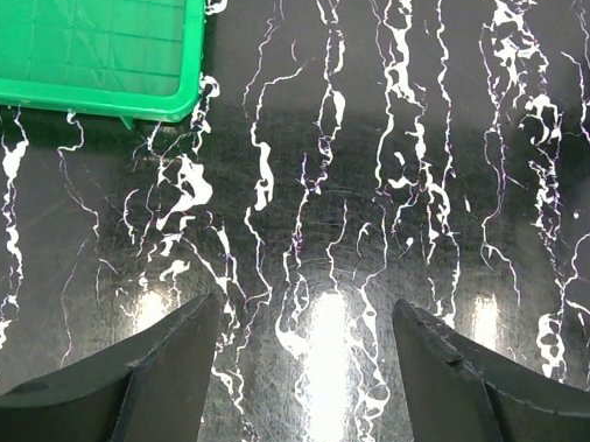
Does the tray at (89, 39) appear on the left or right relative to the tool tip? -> left
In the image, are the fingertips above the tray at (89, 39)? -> no
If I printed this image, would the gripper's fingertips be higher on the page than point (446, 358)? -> yes
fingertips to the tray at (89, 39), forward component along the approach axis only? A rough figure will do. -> 25 centimeters
